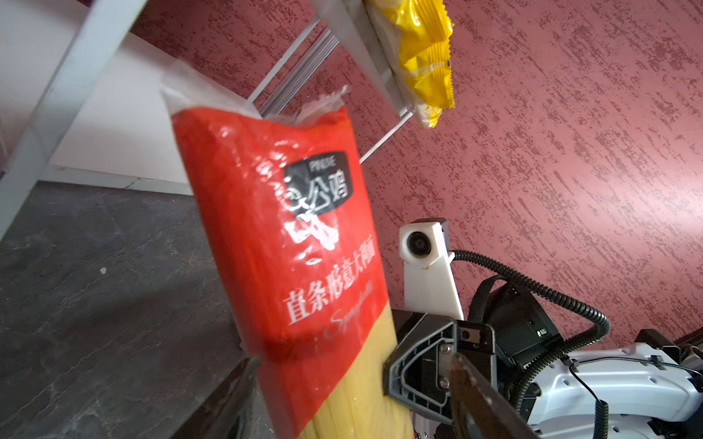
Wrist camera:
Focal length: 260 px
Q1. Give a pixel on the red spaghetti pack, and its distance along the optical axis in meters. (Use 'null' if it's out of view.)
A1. <289, 230>, 0.095m

